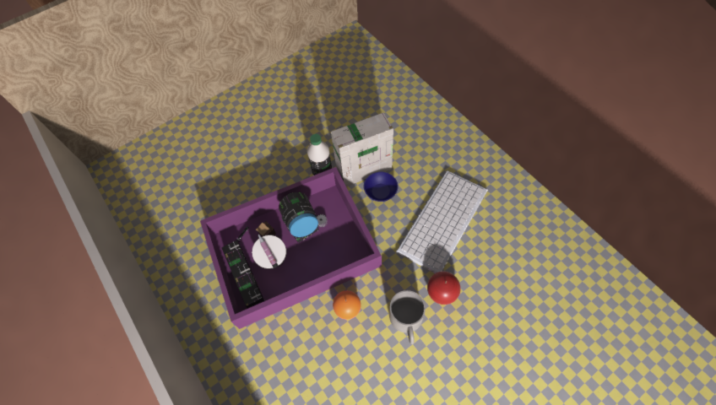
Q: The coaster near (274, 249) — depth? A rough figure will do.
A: Approximately 4 feet.
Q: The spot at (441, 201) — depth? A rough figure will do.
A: Approximately 4 feet.
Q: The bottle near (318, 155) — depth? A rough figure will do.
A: Approximately 4 feet.
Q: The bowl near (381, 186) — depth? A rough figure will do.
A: Approximately 4 feet.
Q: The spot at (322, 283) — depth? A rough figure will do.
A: Approximately 4 feet.
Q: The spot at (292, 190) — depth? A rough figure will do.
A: Approximately 4 feet.
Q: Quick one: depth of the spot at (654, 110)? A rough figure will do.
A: Looks like 7 feet.
